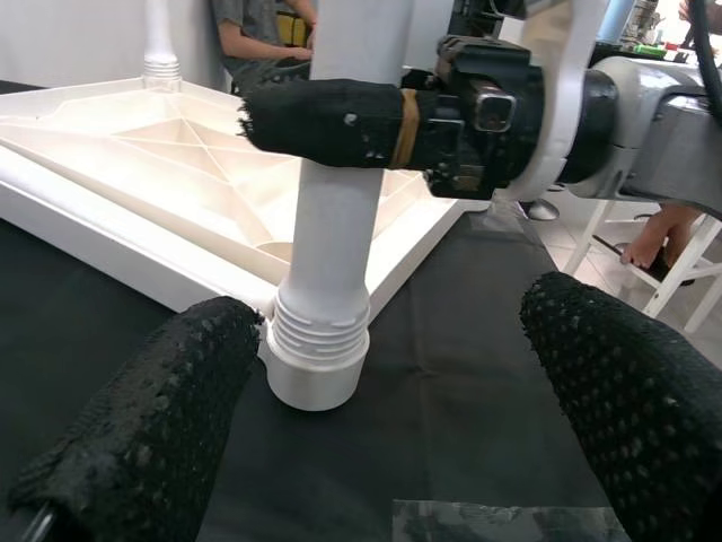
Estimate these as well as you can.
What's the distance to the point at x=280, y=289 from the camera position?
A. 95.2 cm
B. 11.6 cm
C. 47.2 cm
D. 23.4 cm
D
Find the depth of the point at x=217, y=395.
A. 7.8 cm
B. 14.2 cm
A
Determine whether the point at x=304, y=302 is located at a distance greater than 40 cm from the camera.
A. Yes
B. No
B
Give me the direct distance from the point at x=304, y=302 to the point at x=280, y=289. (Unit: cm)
1.9 cm.
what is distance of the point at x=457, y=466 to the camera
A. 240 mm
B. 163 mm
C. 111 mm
A
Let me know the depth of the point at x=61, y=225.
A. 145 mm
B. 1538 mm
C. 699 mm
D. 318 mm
D
